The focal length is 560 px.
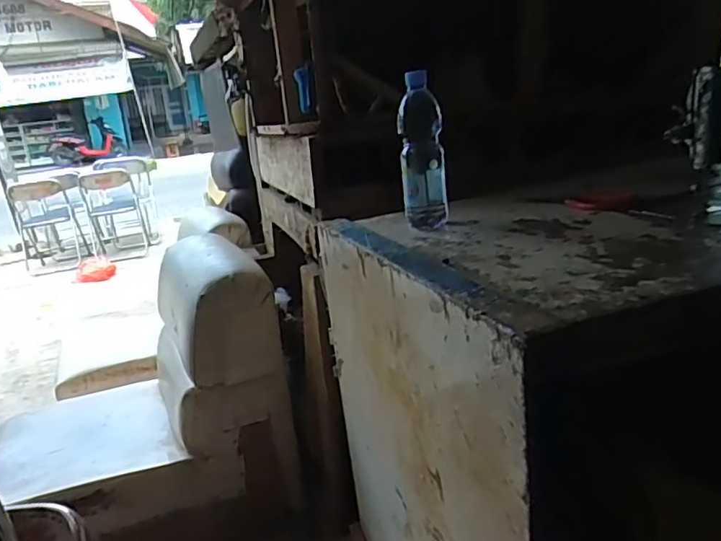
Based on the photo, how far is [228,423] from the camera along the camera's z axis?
131.3cm

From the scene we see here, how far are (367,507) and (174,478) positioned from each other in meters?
0.489

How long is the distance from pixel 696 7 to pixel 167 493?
5.183 ft

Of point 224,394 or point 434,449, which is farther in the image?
point 224,394

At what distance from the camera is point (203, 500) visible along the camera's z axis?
4.334 ft

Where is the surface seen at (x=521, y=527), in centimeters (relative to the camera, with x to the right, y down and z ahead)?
(14.8, 23.7, 52.6)

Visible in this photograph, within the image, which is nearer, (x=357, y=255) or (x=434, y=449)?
(x=434, y=449)

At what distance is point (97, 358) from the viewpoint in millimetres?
1927

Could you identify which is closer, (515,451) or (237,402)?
(515,451)

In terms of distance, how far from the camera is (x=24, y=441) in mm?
1395

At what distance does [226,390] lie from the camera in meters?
1.292

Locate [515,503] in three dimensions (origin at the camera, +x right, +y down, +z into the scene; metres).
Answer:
(0.142, 0.214, 0.525)

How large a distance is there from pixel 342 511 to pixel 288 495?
140 mm

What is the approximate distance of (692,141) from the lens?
0.799 m

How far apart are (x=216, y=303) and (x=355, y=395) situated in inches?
15.96

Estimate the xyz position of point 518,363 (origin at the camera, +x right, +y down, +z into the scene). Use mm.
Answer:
(131, 77, 474)

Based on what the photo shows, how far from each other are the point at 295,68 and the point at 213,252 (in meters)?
0.509

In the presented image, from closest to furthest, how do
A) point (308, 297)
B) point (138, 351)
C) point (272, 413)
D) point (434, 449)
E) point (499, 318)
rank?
point (499, 318), point (434, 449), point (308, 297), point (272, 413), point (138, 351)

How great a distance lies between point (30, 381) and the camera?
2.384m

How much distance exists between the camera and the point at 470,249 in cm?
75.3

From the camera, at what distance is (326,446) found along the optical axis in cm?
137.9

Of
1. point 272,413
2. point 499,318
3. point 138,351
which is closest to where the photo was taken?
point 499,318

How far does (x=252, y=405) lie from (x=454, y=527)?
751 millimetres
